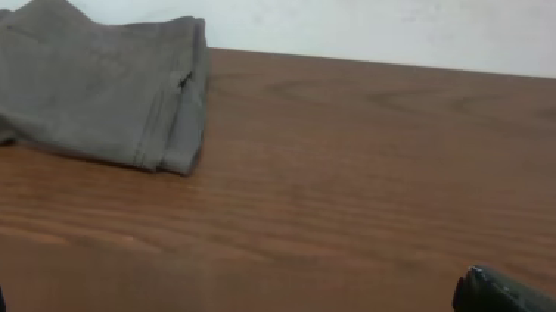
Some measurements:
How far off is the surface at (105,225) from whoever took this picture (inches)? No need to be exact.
13 in
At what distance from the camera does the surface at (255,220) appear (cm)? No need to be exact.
36 cm
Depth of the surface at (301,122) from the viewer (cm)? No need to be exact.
47 cm
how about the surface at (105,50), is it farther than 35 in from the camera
no
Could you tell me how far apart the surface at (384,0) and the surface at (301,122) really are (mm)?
206 mm
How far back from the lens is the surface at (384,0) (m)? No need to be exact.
0.57 m
